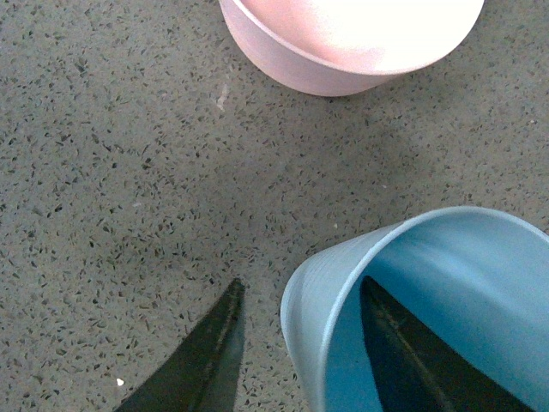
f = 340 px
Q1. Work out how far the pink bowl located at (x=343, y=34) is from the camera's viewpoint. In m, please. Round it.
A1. 0.17 m.

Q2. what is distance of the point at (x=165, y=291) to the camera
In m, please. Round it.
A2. 0.14 m.

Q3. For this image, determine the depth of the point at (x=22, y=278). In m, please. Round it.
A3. 0.13 m.

